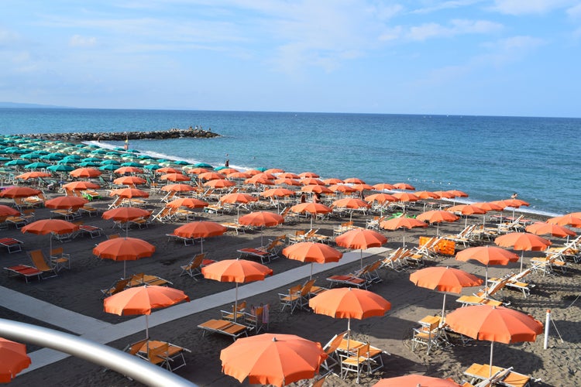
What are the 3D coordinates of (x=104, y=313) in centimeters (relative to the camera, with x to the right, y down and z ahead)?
(-450, 289, 1181)

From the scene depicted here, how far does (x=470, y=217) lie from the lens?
27000 millimetres

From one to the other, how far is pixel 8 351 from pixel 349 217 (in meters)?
21.0

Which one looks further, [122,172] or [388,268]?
[122,172]

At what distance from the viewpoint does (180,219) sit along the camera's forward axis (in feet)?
75.0

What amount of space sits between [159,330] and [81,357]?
9.70m

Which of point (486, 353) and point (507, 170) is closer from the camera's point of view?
point (486, 353)

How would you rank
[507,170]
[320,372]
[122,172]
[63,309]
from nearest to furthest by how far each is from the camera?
[320,372]
[63,309]
[122,172]
[507,170]

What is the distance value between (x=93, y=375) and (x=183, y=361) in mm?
1615

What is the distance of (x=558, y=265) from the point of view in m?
17.2

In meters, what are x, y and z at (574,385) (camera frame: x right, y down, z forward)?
(5.30, 3.59, 9.13)

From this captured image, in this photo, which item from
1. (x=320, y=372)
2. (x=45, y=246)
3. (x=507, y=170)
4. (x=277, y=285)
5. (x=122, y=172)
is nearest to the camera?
(x=320, y=372)

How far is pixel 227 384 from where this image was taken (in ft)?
28.7

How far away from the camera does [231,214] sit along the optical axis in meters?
24.9

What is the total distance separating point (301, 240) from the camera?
19062 millimetres

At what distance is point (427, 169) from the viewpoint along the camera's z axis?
55.5 metres

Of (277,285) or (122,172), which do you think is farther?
(122,172)

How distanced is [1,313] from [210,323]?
5124 millimetres

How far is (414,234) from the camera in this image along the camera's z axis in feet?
72.4

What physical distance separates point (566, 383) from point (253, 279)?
6444 mm

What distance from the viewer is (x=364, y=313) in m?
9.05

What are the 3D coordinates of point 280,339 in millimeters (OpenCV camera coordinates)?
(-160, 2232, 7480)

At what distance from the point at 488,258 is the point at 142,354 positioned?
8.92 meters
